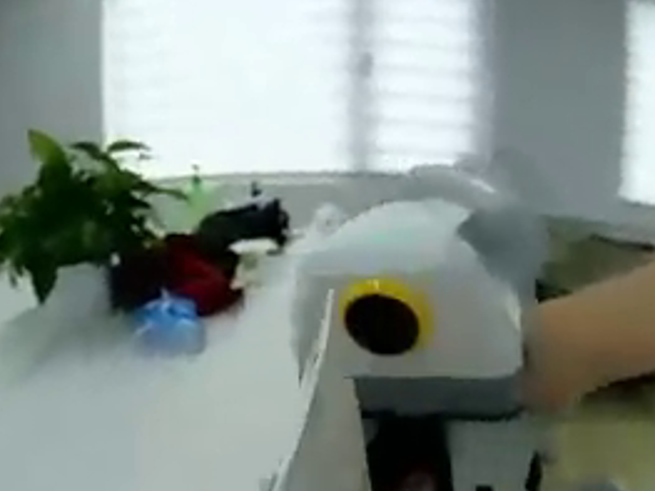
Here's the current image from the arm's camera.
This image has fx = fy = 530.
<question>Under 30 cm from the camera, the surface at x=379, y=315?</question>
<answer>yes</answer>
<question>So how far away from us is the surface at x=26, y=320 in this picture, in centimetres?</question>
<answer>It's 98.6 cm away.</answer>
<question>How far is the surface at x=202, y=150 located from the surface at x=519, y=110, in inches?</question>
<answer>Around 53.2 in, point to point.</answer>
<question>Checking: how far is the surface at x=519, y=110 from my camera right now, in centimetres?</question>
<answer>The surface at x=519, y=110 sits about 211.6 cm away.</answer>
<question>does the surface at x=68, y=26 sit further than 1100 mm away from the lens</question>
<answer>yes</answer>
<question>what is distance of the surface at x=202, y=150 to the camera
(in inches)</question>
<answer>Estimated at 88.8 in.</answer>
